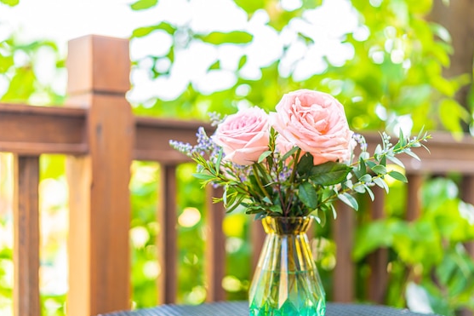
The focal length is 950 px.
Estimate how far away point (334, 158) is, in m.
1.076
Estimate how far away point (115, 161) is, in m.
1.396
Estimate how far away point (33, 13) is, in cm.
161.9
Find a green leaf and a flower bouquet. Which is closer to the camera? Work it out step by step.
Green leaf: pixel (226, 37), depth ≈ 165.6 cm
Flower bouquet: pixel (293, 192), depth ≈ 112.2 cm
Compare the depths: 112.2 < 165.6
Closer: flower bouquet
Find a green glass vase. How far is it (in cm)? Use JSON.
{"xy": [287, 280], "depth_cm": 113.4}
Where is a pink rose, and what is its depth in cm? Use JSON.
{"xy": [314, 124], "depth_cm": 106.2}
